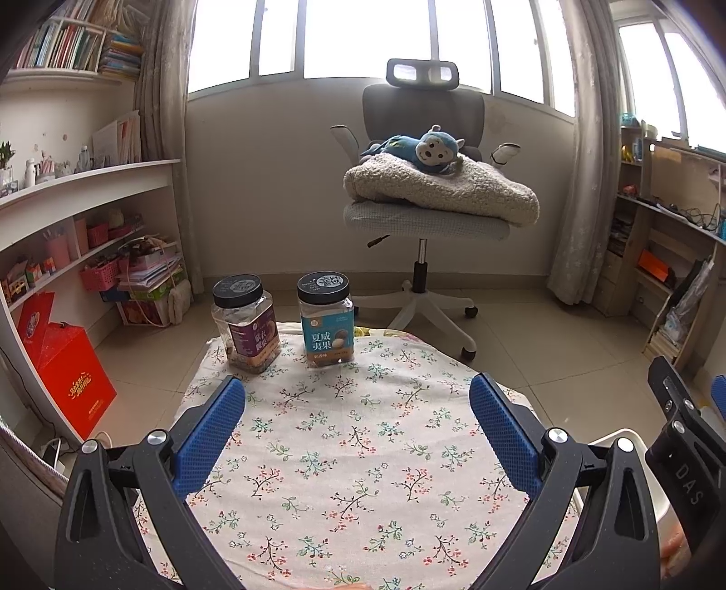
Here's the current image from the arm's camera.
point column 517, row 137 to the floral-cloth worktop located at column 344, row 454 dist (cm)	155.6
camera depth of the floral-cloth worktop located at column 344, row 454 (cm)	35.8
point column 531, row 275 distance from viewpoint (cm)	143.6
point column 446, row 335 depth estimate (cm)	104.8
